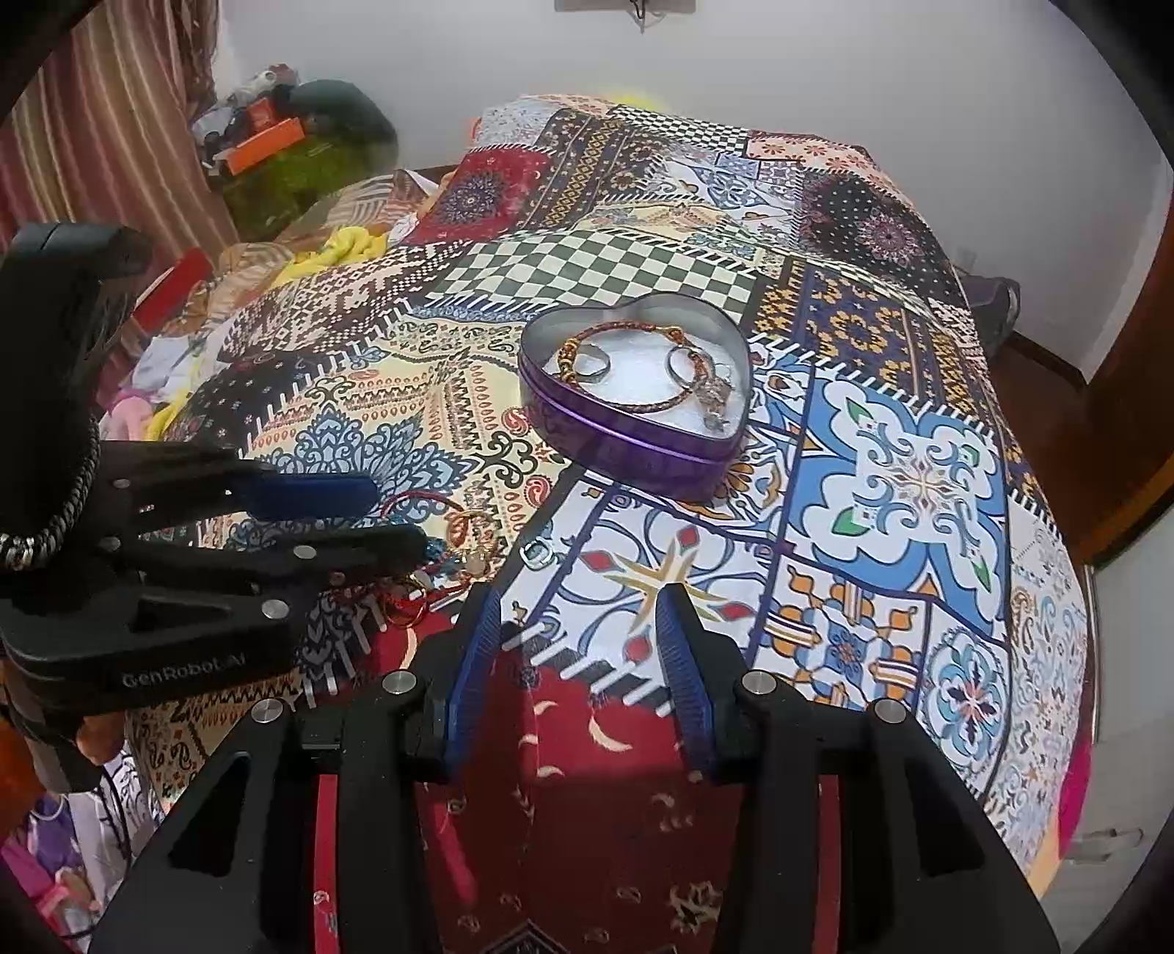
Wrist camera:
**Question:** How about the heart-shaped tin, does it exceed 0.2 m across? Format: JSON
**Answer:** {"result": false}

